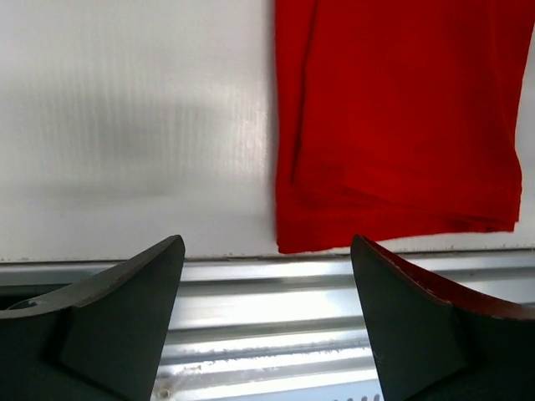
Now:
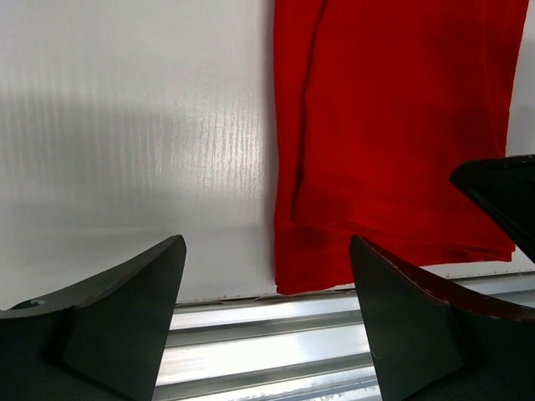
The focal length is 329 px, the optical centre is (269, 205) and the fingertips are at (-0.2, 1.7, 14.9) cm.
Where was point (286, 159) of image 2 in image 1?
[286, 129]
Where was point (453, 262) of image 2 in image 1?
[455, 232]
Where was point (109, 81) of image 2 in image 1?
[128, 69]
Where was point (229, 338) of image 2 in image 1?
[236, 292]
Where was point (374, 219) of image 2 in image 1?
[372, 186]
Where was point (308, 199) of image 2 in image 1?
[306, 165]
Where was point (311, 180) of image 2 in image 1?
[309, 147]
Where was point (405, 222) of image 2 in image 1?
[405, 191]
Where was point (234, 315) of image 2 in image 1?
[240, 271]
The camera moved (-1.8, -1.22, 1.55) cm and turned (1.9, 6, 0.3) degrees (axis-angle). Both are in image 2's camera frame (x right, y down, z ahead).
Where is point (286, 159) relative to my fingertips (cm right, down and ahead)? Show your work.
In image 1: (286, 129)
Lens distortion: small
With the camera's turn undone = (286, 129) rotated by (-1.9, -6, -0.3) degrees = (251, 140)
Disparity in x = 251 - 286 = -35 px
Pixels from centre = 251 - 269 = -18 px
Depth = (focal length · move right - pixels from centre · move ahead) / disparity = (329 · (-1.8) - (-18) · 1.55) / (-35) = (-592.2 - (-27.9)) / (-35) = -564.3 / (-35) = 16.1 cm
Right of the camera = (x - centre x) · depth / focal length = (286 - 269) · 16.1 / 329 = 0.8 cm
Down from the camera = (y - centre y) · depth / focal length = (159 - 205) · 16.1 / 329 = -2.3 cm
From the fingertips = (right, down, depth) - fingertips = (0.8, -2.3, 16.1) - (-0.2, 1.7, 14.9) = (1.0, -4.0, 1.2) cm
Would the fingertips close on that exact spot? no
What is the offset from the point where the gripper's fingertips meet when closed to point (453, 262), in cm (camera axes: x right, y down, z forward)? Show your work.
In image 1: (455, 232)
Lens distortion: small
With the camera's turn undone = (455, 232) rotated by (-1.9, -6, -0.3) degrees = (413, 241)
Disparity in x = 413 - 453 = -40 px
Pixels from centre = 413 - 269 = 144 px
Depth = (focal length · move right - pixels from centre · move ahead) / disparity = (329 · (-1.8) - 144 · 1.55) / (-40) = (-592.2 - 223.2) / (-40) = -815.4 / (-40) = 20.4 cm
Right of the camera ≈ 11.6 cm
Down from the camera ≈ 3.6 cm
From the fingertips = (right, down, depth) - fingertips = (11.6, 3.6, 20.4) - (-0.2, 1.7, 14.9) = (11.8, 1.9, 5.5) cm
Would the fingertips close on that exact spot? no
